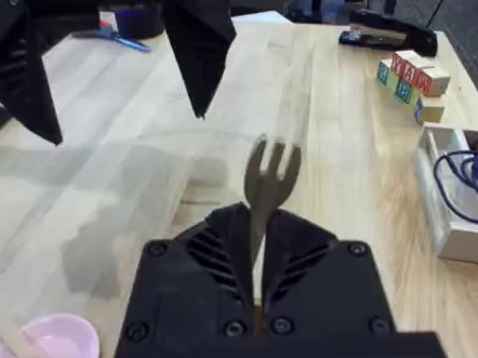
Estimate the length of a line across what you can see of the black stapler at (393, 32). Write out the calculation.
Actual size ~ 15.9 cm
Edges: (350, 26), (436, 39)
Size in pixels = sqrt((436 - 350)**2 + (39 - 26)**2) = 87 px
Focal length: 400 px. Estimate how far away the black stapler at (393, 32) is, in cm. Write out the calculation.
Depth = focal length * actual size / size in pixels = 400 * 15.9 / 87 = 73.1 cm
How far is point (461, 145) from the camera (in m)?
0.46
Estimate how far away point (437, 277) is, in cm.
37.2
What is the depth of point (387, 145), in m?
0.53
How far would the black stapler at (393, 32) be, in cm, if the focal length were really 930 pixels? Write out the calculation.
Depth = focal length * actual size / size in pixels = 930 * 15.9 / 87 = 170.0 cm
